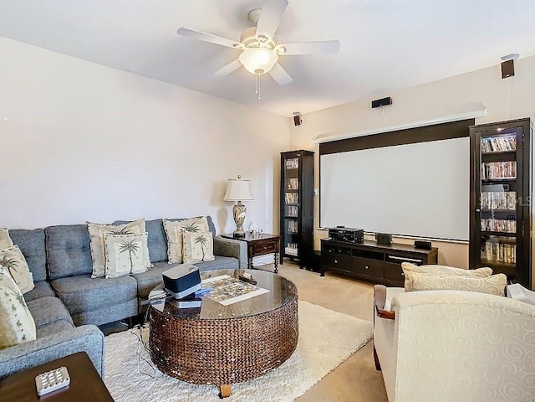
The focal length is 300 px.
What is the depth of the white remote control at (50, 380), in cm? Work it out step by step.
Edges: (36, 387), (69, 375)
Physical size across the view ≈ 11.4 cm
Size in pixels = sqrt((69 - 36)^2 + (387 - 375)^2) = 35 px
Depth = focal length * physical size / size in pixels = 300 * 11.4 / 35 = 97.7 cm
